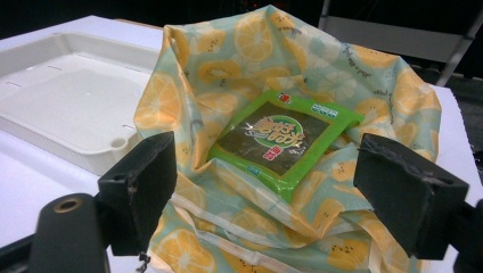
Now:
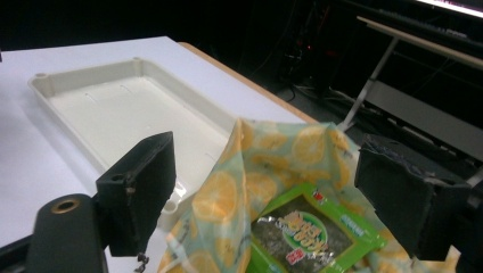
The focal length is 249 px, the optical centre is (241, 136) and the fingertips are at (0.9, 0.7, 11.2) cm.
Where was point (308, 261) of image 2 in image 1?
[286, 153]
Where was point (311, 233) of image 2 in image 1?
[285, 130]
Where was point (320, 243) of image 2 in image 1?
[296, 135]
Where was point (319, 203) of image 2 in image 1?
[287, 102]
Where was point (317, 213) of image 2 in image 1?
[286, 112]
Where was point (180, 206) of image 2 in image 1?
[131, 140]
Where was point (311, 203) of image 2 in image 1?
[279, 105]
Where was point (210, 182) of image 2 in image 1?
[146, 91]
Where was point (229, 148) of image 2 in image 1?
[160, 51]
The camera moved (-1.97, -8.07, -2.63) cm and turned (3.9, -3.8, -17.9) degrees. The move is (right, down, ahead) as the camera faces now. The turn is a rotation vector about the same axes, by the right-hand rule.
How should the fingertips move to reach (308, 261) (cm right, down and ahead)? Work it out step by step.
In image 1: (286, 153)
Lens distortion: small
Corrected for the turn = (286, 153) rotated by (-3.9, 3.8, 17.9) degrees = (293, 186)
Shift in y = 186 - 261 = -75 px
Pixels from centre = 186 - 136 = 50 px
Depth = (focal length × move down - pixels from centre × move ahead) / shift = (249 × (-8.07) - 50 × (-2.63)) / (-75) = (-2009.43 - (-131.5)) / (-75) = -1877.93 / (-75) = 25.0 cm
Right of the camera ≈ 6.8 cm
Down from the camera ≈ 12.7 cm
Offset = (right, down, depth) - fingertips = (6.8, 12.7, 25.0) - (0.9, 0.7, 11.2) = (5.9, 12.0, 13.8) cm
If I closed now, would that point be between the fingertips? no
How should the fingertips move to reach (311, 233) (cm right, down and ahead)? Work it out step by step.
In image 1: (285, 130)
Lens distortion: small
Corrected for the turn = (285, 130) rotated by (-3.9, 3.8, 17.9) degrees = (299, 163)
Shift in y = 163 - 233 = -70 px
Pixels from centre = 163 - 136 = 27 px
Depth = (focal length × move down - pixels from centre × move ahead) / shift = (249 × (-8.07) - 27 × (-2.63)) / (-70) = (-2009.43 - (-71.01)) / (-70) = -1938.42 / (-70) = 27.7 cm
Right of the camera ≈ 7.9 cm
Down from the camera ≈ 11.0 cm
Offset = (right, down, depth) - fingertips = (7.9, 11.0, 27.7) - (0.9, 0.7, 11.2) = (7.0, 10.3, 16.5) cm
If I closed now, would that point be between the fingertips? no
